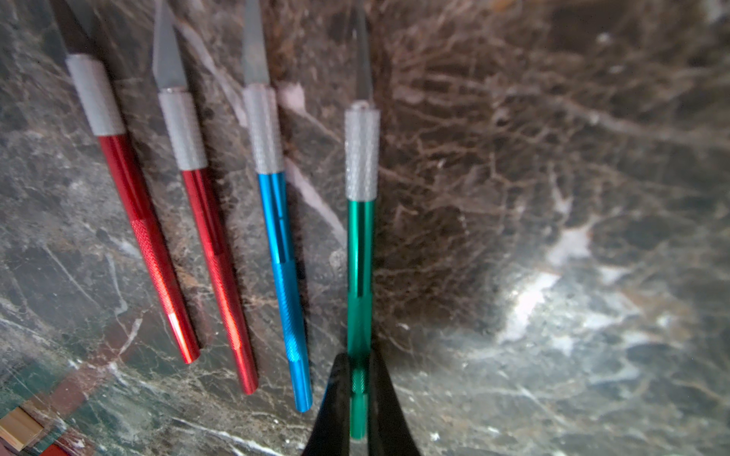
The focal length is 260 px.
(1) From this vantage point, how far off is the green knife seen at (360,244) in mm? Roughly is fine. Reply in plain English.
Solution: Approximately 72 millimeters.
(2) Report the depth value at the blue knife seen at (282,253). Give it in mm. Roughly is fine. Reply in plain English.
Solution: Maybe 80 millimeters.
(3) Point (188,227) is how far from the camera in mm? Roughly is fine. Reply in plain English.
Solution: It's roughly 96 millimeters from the lens.
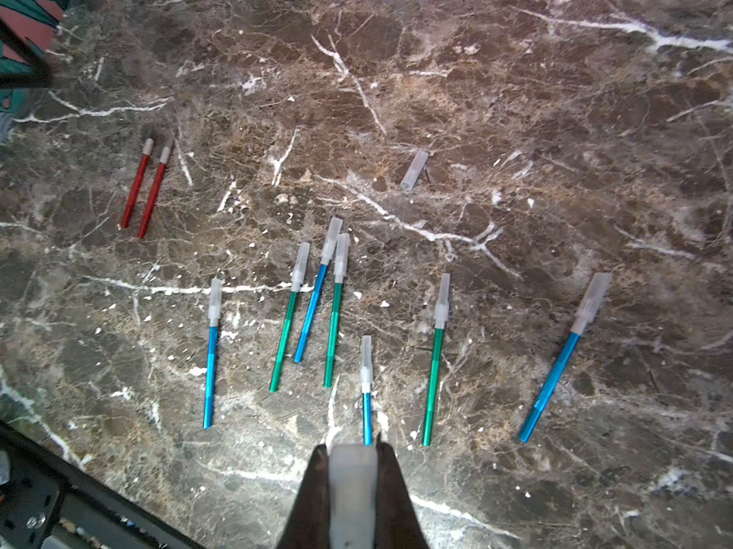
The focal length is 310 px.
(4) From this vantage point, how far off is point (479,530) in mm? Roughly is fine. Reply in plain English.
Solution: Approximately 250 millimeters.
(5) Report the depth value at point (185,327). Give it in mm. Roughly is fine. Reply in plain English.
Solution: Maybe 329 millimeters.
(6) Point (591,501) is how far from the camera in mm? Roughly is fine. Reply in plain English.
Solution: It's roughly 245 millimeters from the lens.
